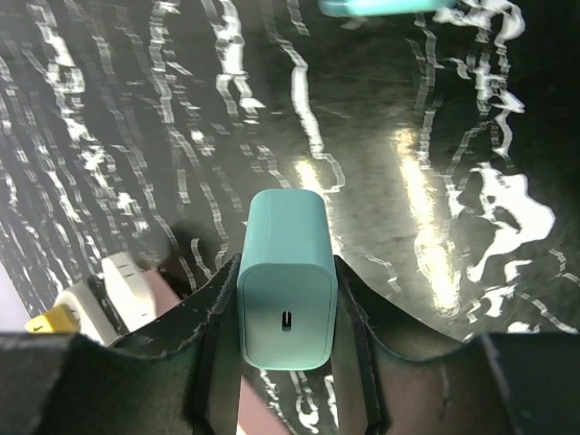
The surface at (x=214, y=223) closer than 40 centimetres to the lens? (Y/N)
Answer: Y.
